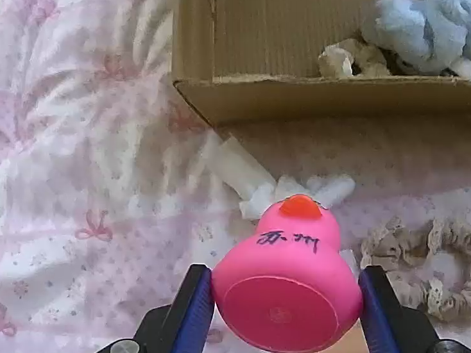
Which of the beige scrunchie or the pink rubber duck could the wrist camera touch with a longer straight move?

the beige scrunchie

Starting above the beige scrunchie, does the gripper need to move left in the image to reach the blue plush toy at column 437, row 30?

no

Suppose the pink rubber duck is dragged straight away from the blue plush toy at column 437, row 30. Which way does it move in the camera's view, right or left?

left

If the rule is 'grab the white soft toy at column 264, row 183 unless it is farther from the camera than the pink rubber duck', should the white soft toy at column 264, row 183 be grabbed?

no

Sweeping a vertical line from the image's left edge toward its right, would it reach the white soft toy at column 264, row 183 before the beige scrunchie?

yes

